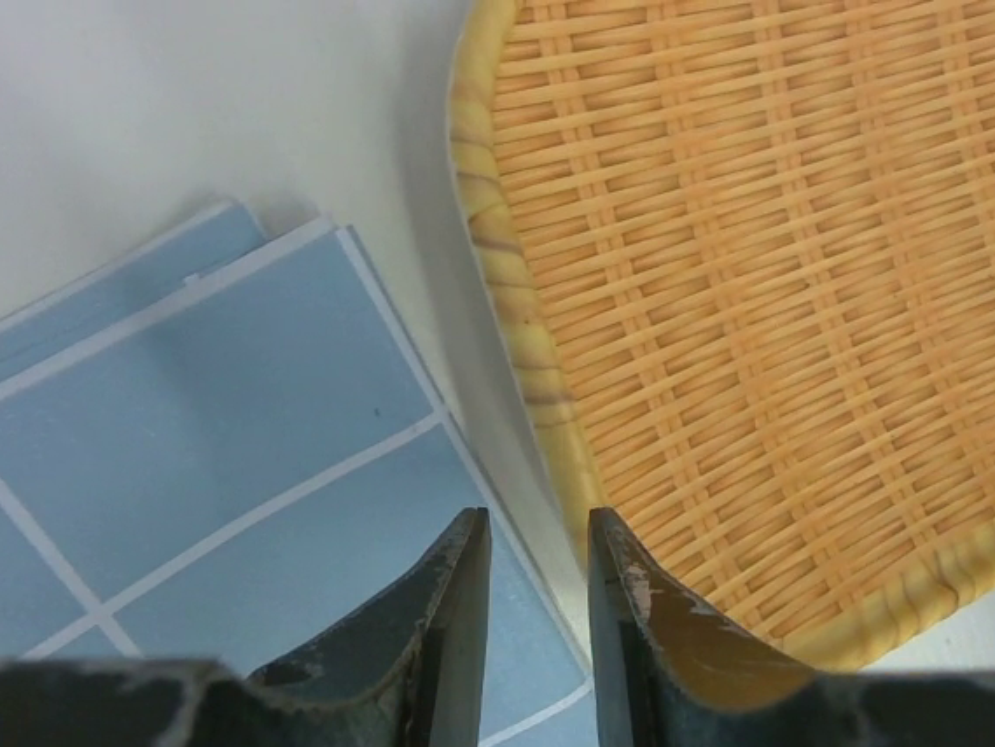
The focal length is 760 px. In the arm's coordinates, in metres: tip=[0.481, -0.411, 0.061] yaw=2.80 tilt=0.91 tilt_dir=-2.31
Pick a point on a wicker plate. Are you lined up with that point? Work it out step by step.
Wicker plate: pixel (784, 191)
Where the gripper would land if lowered vertically: (472, 491)
Error right in the image ≈ 0.084 m
Error up in the image ≈ 0.077 m
Image right, in the arm's axes = (cos(yaw), sin(yaw)) = (cos(2.80), sin(2.80)) = (-0.942, 0.335)
Image up, in the arm's axes = (-sin(yaw), cos(yaw)) = (-0.335, -0.942)
Move = error right × image right + error up × image up = 0.084 × (-0.942, 0.335) + 0.077 × (-0.335, -0.942) = (-0.105, -0.044) m
Target = tip + move = (0.481, -0.411) + (-0.105, -0.044) = (0.376, -0.455) m
Length of the move = √((-0.105)² + (-0.044)²) = 0.114 m
Lined up (within 0.02 m)? 0.114 ≥ 0.02, so no
